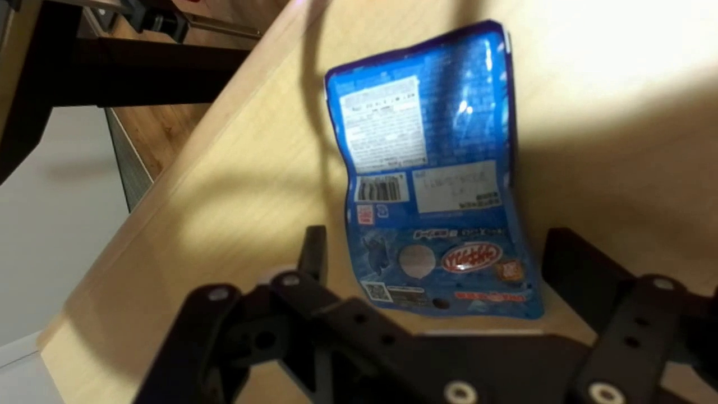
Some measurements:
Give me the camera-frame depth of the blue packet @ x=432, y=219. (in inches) 6.8
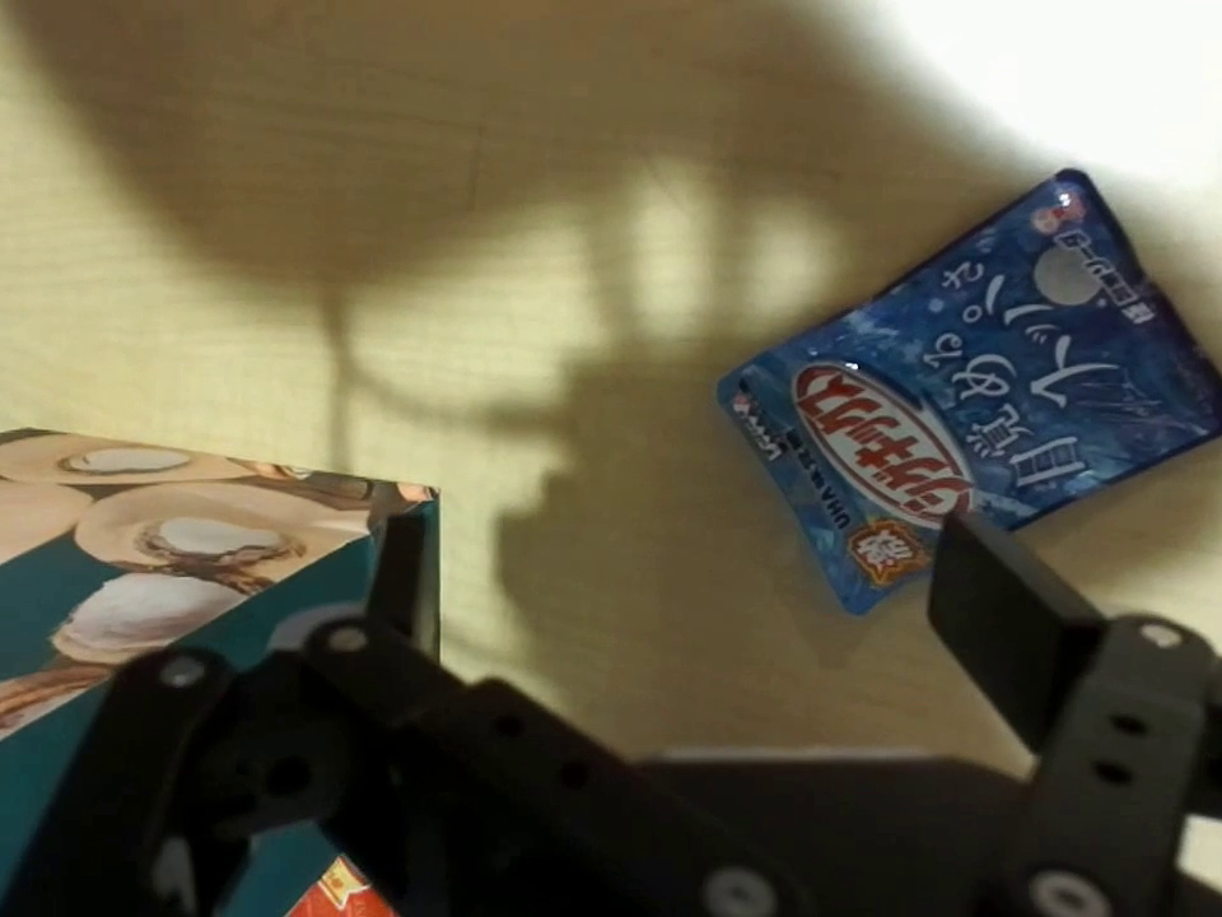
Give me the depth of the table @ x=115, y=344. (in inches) 15.8
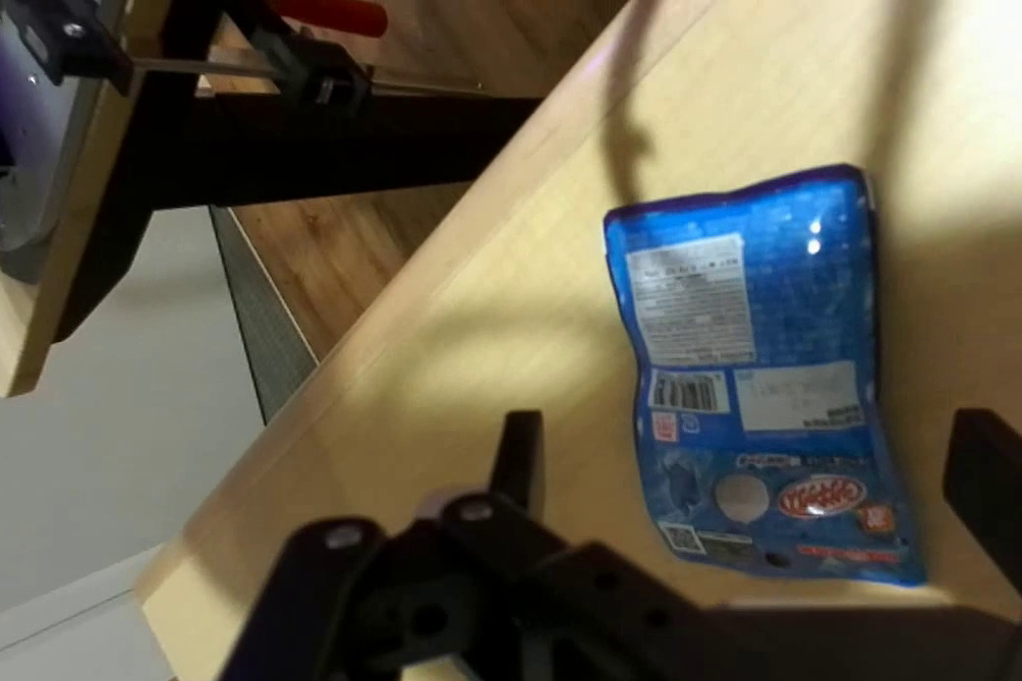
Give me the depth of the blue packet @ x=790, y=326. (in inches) 7.9
